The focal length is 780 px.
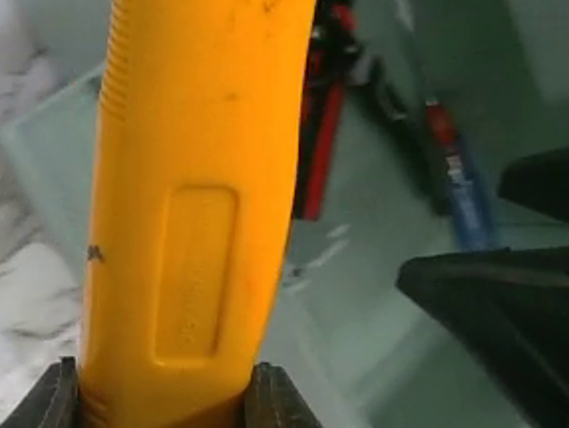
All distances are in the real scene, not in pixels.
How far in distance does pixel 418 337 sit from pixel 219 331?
35.7 centimetres

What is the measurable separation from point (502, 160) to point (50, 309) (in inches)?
10.35

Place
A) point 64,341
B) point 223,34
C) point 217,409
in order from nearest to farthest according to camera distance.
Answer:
point 223,34, point 217,409, point 64,341

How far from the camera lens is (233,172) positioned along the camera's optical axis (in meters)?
0.104

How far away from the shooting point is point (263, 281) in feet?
0.374

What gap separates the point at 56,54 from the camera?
31.7 cm

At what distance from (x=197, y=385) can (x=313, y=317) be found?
0.980 ft

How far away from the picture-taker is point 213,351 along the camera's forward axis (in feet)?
0.379

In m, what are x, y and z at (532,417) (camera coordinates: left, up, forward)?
(-0.078, -0.065, 0.250)

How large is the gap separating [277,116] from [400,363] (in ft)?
1.198

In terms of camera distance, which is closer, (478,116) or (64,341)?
(64,341)

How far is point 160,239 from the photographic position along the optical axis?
107 mm

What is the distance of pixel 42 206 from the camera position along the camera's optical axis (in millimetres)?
232

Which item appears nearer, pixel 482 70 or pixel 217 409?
pixel 217 409

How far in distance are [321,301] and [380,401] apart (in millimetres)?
67

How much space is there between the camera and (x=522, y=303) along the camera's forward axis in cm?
24.5

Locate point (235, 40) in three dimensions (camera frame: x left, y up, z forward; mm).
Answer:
(6, 21, 97)

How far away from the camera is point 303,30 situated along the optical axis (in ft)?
0.333

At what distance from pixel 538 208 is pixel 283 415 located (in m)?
0.233

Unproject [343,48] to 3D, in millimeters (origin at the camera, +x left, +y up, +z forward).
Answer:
(-28, 80, 392)

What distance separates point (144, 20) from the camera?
0.096 meters

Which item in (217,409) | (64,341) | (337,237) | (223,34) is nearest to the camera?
(223,34)

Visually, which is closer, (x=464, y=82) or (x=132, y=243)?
(x=132, y=243)
